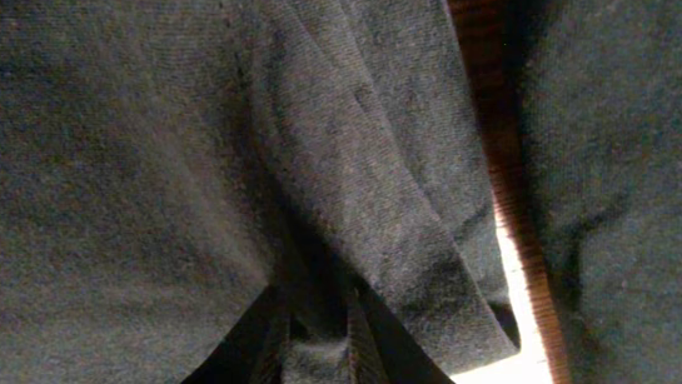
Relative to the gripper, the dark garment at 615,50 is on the right.
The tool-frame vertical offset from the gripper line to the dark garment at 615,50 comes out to 61 millimeters up.
